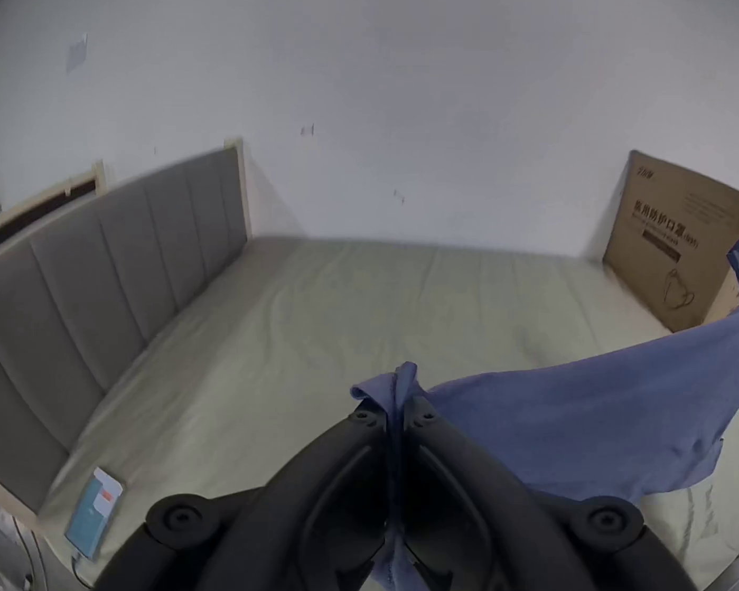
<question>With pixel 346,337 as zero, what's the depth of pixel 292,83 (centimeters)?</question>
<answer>17.2 centimeters</answer>
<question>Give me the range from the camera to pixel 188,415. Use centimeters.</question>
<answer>45.8 centimeters</answer>
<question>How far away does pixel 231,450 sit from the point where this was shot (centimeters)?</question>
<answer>41.7 centimeters</answer>
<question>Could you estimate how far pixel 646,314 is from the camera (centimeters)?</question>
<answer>70.0 centimeters</answer>
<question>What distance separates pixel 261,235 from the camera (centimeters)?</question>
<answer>114.1 centimeters</answer>
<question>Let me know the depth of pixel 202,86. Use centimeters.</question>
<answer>83.3 centimeters</answer>
